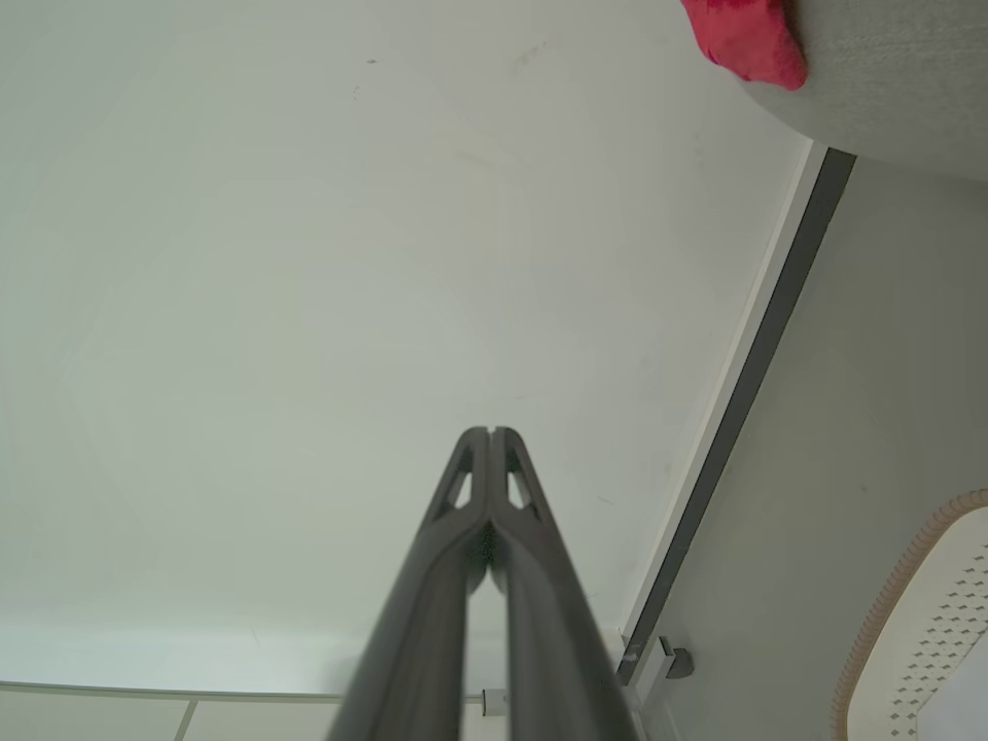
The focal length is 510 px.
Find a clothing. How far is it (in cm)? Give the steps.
Location: (745, 38)
Endpoints: (699, 45), (801, 45)
Apparent span = 801 - 699 = 102 px
Physical span ≈ 5.5 cm
Depth = focal length · physical span / apparent span = 510 · 5.5 / 102 = 27.5 cm
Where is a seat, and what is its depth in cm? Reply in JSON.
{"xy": [972, 94], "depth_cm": 19.0}
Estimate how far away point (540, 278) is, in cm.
67.5
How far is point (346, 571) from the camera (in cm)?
94.5
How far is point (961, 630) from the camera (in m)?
0.399
